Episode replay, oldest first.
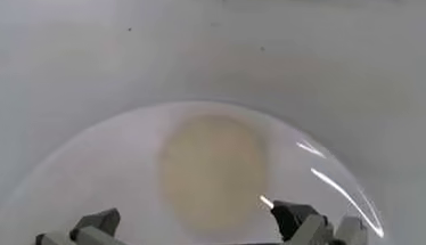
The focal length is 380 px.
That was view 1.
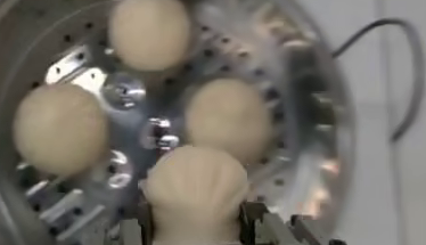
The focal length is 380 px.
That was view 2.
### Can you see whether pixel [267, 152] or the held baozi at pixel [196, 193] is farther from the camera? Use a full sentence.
In this photo, of pixel [267, 152] and the held baozi at pixel [196, 193], the more distant one is pixel [267, 152].

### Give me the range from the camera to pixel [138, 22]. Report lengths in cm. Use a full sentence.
From the viewpoint of this photo, pixel [138, 22] is 27.5 centimetres away.

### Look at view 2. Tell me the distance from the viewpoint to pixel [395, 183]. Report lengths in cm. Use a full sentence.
Seen from the camera, pixel [395, 183] lies at a depth of 57.0 centimetres.

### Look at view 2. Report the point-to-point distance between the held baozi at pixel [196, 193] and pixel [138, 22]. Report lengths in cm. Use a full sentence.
Measured in 3D, the distance from the held baozi at pixel [196, 193] to pixel [138, 22] is 13.4 centimetres.

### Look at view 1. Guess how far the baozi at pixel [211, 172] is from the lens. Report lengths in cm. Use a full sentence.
The depth of the baozi at pixel [211, 172] is 29.6 centimetres.

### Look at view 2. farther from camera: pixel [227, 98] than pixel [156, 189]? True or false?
True

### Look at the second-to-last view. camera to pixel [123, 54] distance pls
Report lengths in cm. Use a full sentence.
Pixel [123, 54] lies at roughly 30.0 centimetres from the camera.

